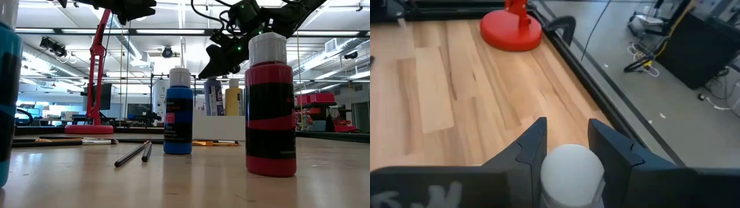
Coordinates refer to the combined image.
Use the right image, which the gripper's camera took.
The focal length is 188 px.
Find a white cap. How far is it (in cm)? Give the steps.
Pixel: (571, 167)
Edges: (541, 176), (603, 176)
Apparent size = 603 - 541 = 62 px
True size ~ 2.6 cm
Distance from the camera = focal length * true size / apparent size = 188 * 2.6 / 62 = 7.9 cm
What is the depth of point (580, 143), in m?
0.31
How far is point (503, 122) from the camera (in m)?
0.30
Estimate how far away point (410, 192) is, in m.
0.04
